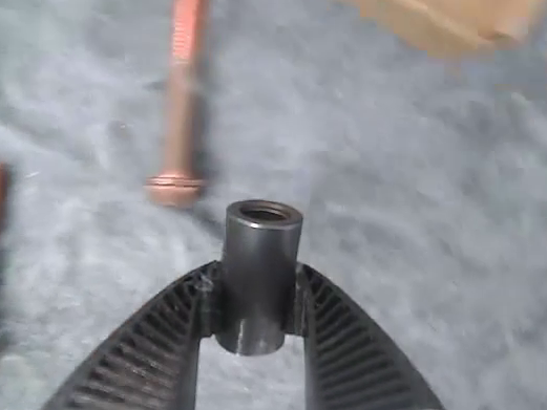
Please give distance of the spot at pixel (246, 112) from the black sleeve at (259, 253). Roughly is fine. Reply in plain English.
approx 7cm
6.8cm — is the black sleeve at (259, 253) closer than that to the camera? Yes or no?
no
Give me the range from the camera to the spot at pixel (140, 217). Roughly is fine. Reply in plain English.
The camera is 17cm from the spot at pixel (140, 217).
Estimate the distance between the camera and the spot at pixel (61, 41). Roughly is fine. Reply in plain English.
16cm or so.
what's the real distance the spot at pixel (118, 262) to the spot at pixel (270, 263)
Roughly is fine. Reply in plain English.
Straight line: 8cm.
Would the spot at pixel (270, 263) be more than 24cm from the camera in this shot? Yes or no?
no
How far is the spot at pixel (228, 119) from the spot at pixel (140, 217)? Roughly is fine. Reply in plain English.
About 5cm.
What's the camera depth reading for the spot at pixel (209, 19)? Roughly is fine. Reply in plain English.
16cm from the camera.
